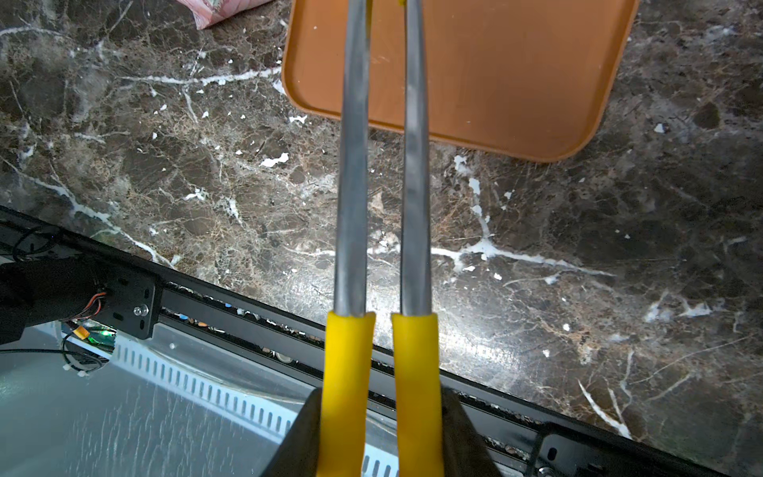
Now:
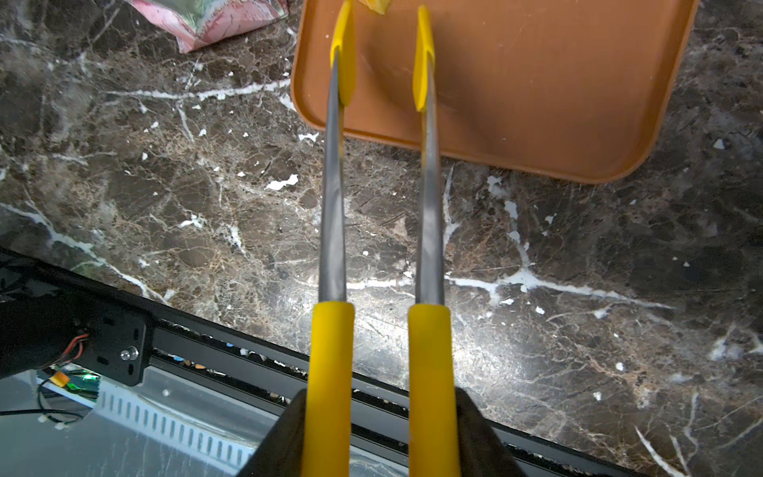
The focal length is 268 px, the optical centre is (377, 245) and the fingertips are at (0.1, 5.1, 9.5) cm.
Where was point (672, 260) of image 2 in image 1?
[615, 233]
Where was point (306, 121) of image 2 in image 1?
[296, 105]
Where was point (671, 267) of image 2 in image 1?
[613, 239]
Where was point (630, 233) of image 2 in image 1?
[578, 208]
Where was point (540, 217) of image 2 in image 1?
[500, 193]
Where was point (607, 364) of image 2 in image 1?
[556, 325]
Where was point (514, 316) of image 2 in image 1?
[475, 281]
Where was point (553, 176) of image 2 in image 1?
[512, 156]
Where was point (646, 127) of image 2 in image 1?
[593, 112]
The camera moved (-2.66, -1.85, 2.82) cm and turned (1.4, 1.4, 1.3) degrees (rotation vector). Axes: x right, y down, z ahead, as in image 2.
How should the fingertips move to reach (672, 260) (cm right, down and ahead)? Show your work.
In image 1: (615, 233)
Lens distortion: small
Corrected for the turn = (615, 233) rotated by (-1.4, -1.4, -1.3) degrees = (603, 235)
Parallax in x = 603 - 672 = -69 px
Pixels from centre = 603 - 377 = 226 px
Depth = (focal length * move right - pixels from centre * move ahead) / parallax = (268 * (-2.66) - 226 * 2.82) / (-69) = (-712.88 - 637.32) / (-69) = -1350.2 / (-69) = 19.6 cm
Right of the camera = (x - centre x) * depth / focal length = (672 - 377) * 19.6 / 268 = 21.6 cm
Down from the camera = (y - centre y) * depth / focal length = (260 - 245) * 19.6 / 268 = 1.1 cm
From the fingertips = (right, down, depth) - fingertips = (21.6, 1.1, 19.6) - (0.1, 5.1, 9.5) = (21.5, -4.0, 10.1) cm
Between the fingers? no
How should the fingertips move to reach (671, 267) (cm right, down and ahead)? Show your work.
In image 1: (613, 239)
Lens distortion: small
Corrected for the turn = (613, 239) rotated by (-1.4, -1.4, -1.3) degrees = (601, 240)
Parallax in x = 601 - 671 = -70 px
Pixels from centre = 601 - 377 = 224 px
Depth = (focal length * move right - pixels from centre * move ahead) / parallax = (268 * (-2.66) - 224 * 2.82) / (-70) = (-712.88 - 631.68) / (-70) = -1344.56 / (-70) = 19.2 cm
Right of the camera: about 21.1 cm
Down from the camera: about 1.4 cm
From the fingertips = (right, down, depth) - fingertips = (21.1, 1.4, 19.2) - (0.1, 5.1, 9.5) = (21.0, -3.7, 9.7) cm
Between the fingers? no
